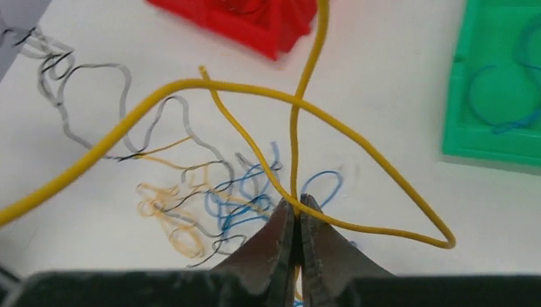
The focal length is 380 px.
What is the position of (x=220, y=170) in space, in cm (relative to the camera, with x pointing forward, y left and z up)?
(41.1, 5.2, -1.8)

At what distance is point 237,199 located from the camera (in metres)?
0.391

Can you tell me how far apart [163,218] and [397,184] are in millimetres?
251

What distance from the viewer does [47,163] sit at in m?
0.525

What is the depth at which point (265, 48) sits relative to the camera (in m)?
0.406

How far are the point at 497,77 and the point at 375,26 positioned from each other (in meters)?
0.137

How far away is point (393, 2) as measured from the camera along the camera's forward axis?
40.2 cm

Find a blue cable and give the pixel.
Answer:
[524,41]

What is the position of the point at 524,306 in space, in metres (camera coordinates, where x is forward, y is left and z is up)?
(0.029, -0.021, -0.013)

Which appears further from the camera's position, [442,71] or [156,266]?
[156,266]

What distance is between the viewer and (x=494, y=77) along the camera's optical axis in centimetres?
32.8

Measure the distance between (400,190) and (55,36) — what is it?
0.592m

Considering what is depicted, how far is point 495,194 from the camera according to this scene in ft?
0.972

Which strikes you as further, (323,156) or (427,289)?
(323,156)

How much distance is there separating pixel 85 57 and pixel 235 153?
32.1cm

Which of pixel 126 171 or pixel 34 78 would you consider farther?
pixel 34 78

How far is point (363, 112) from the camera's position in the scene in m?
0.370

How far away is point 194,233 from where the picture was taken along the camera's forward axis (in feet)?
1.301
